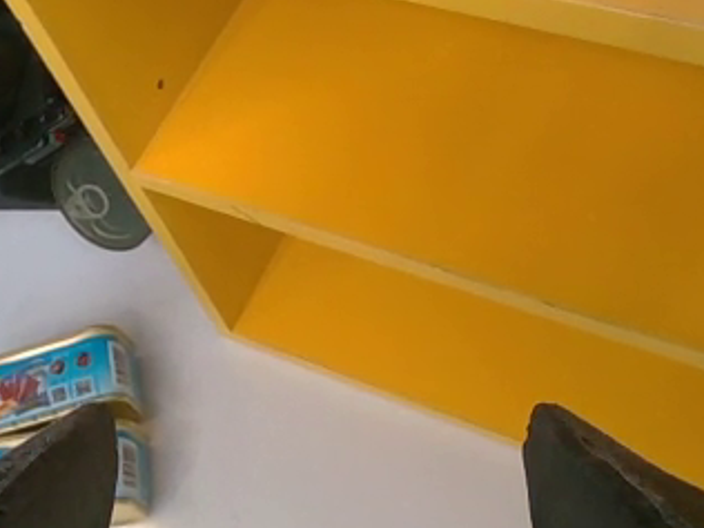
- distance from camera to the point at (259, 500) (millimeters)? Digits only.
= 518
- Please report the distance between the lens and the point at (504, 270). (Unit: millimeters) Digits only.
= 356
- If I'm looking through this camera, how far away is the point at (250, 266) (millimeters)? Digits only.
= 563
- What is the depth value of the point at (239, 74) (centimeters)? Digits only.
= 43.1
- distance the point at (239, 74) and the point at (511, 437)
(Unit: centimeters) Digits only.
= 25.6
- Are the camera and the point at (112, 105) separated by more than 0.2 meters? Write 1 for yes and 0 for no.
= 1
